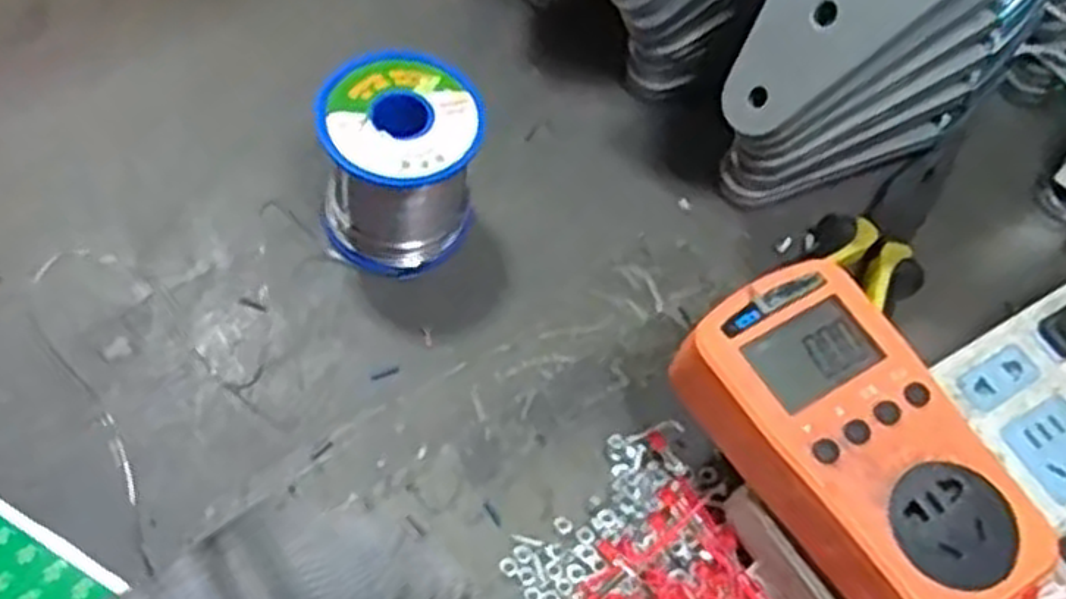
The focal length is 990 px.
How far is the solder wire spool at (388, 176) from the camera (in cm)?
41.9
